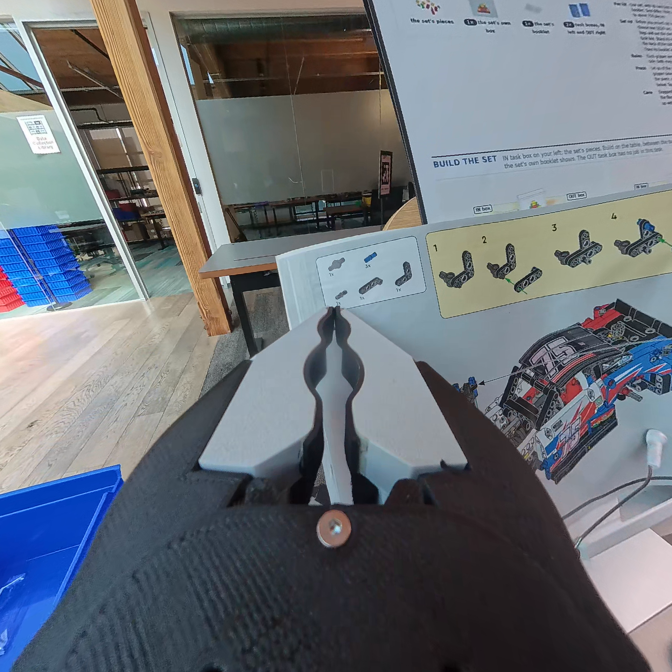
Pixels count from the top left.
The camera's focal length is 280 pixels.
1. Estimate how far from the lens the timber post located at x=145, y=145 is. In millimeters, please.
Its depth is about 1708 millimeters.
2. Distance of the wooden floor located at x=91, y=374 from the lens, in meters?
That's 1.993 meters.
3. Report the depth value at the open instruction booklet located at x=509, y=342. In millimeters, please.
Estimated at 160 millimeters.
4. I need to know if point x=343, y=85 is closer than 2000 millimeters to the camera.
No
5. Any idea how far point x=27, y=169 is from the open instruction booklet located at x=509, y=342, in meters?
They're about 4.291 meters apart.
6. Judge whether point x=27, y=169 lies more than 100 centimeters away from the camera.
Yes
